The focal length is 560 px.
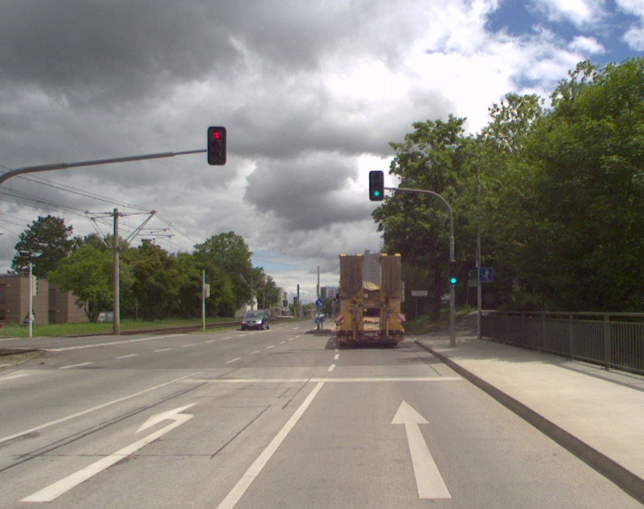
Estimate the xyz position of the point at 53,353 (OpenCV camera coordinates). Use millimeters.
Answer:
(-8901, 3363, 19749)

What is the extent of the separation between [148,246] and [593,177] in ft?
166

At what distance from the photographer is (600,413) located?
6605mm

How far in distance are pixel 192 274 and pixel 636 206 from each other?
57462mm

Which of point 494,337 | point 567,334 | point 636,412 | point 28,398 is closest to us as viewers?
point 636,412

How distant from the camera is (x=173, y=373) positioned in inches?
558

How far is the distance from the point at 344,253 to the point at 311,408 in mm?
11892

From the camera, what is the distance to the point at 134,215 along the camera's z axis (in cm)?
3554

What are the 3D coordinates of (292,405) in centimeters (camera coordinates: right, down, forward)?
(-44, 244, 908)

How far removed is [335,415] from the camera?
7960 mm

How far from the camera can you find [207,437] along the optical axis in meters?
6.91

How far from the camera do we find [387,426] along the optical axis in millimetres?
7098

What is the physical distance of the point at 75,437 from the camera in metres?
7.18

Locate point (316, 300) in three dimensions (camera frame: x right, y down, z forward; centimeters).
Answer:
(-15, 313, 3816)

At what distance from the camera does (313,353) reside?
18.9m

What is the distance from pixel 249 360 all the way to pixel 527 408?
11040 mm

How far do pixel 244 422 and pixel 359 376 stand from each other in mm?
5258

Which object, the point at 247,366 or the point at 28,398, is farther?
the point at 247,366

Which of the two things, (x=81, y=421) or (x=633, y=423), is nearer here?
(x=633, y=423)

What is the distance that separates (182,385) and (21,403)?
286cm

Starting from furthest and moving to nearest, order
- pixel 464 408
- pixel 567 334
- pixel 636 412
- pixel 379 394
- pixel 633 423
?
pixel 567 334 → pixel 379 394 → pixel 464 408 → pixel 636 412 → pixel 633 423

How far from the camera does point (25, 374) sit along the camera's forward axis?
1431 cm

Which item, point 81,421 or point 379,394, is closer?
point 81,421
